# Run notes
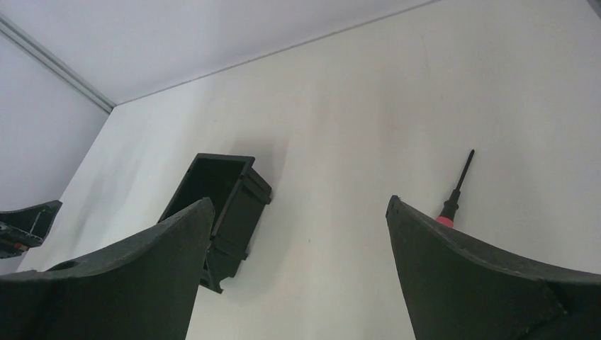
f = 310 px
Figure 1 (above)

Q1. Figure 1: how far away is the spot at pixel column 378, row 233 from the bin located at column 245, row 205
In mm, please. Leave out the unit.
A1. 179

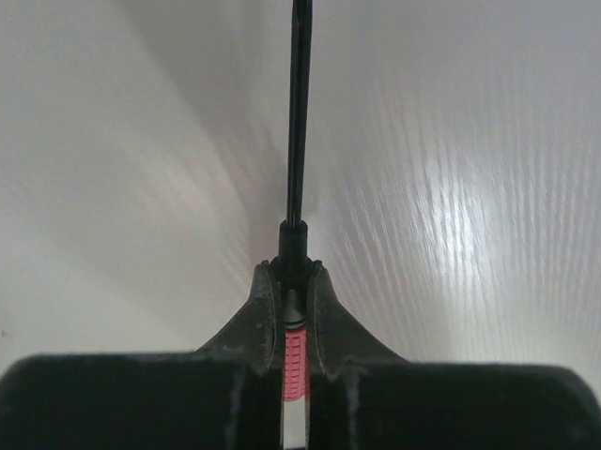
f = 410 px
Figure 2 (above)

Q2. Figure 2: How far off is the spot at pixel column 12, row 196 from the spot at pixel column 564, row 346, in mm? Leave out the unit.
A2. 279

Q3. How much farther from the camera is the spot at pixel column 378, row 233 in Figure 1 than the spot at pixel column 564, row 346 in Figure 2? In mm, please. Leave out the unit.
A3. 135

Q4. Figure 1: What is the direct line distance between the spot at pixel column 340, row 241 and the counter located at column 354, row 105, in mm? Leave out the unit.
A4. 222

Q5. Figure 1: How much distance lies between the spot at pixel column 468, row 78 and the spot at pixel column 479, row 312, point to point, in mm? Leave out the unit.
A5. 430

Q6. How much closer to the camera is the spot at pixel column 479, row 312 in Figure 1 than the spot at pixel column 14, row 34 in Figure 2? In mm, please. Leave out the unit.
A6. 33

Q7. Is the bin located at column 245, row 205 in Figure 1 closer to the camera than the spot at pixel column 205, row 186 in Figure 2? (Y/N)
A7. N.

